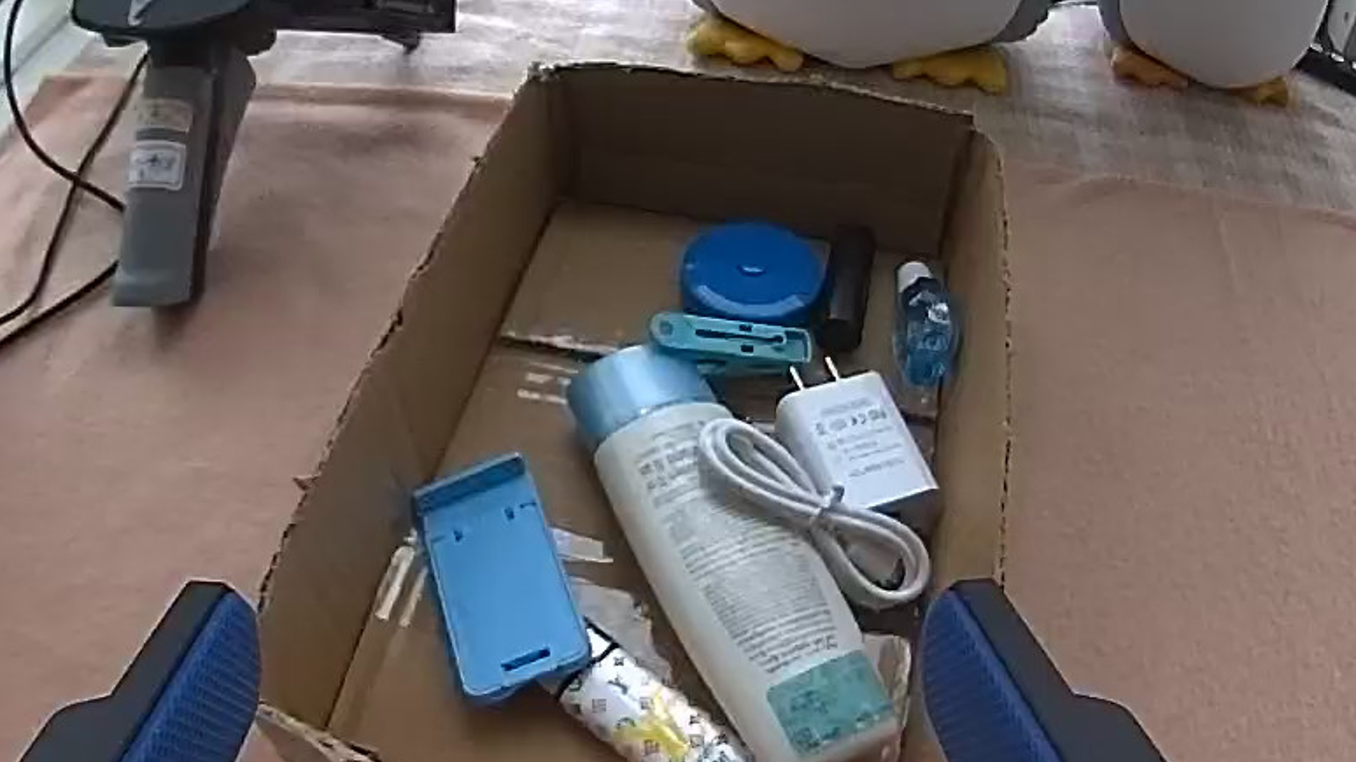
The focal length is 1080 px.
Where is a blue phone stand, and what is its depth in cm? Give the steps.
Pixel: (501, 573)
Edge pixels: (432, 605), (561, 562)
Size in pixels = √((561 − 432)² + (605 − 562)²) = 136 px
Physical size ≈ 3.8 cm
Distance = focal length × physical size / size in pixels = 1080 × 3.8 / 136 = 30.2 cm
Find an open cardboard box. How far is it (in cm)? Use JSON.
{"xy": [353, 442], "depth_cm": 27.9}
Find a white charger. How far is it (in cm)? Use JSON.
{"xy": [861, 451], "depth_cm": 30.4}
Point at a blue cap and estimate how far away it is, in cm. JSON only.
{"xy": [640, 395], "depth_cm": 31.5}
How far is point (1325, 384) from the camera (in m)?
0.338
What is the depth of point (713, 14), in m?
0.502
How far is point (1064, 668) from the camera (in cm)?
27.6
